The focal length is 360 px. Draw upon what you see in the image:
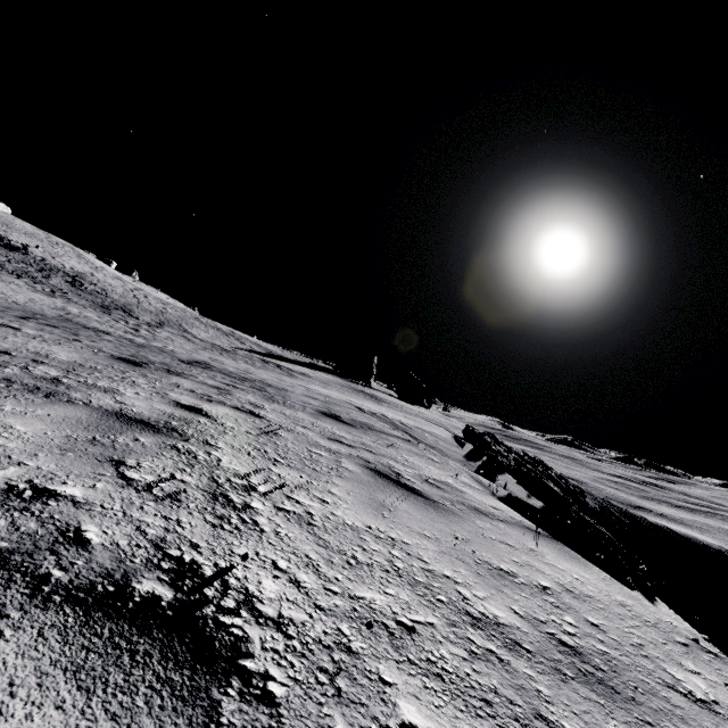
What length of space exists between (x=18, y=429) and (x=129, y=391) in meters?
2.04

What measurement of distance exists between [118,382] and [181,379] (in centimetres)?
218

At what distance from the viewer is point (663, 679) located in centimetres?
184

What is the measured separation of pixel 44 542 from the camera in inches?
45.5

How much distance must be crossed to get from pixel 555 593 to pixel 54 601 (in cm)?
274

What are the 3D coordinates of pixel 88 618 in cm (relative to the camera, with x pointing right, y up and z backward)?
(-71, -66, -94)

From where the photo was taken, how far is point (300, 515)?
217 cm

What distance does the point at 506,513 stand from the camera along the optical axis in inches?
167

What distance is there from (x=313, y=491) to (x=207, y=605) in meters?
1.59

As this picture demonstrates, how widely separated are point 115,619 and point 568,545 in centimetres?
935

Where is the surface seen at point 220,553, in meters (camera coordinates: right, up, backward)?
(-0.58, -0.76, -1.46)

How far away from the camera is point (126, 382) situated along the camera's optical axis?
447cm

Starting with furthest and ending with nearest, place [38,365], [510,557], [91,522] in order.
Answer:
[38,365] > [510,557] > [91,522]

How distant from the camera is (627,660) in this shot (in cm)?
191

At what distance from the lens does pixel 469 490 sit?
4.80 meters

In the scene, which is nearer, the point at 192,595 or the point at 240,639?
the point at 240,639

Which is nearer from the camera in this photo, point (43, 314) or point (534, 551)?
point (534, 551)

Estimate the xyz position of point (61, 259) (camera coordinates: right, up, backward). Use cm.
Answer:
(-3881, 1338, -4678)

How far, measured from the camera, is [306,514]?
2223mm

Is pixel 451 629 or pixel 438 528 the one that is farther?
pixel 438 528

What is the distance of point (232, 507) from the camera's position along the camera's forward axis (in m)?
1.91

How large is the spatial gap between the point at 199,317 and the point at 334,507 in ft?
184

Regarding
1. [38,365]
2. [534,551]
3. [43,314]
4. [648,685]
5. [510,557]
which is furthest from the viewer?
[43,314]
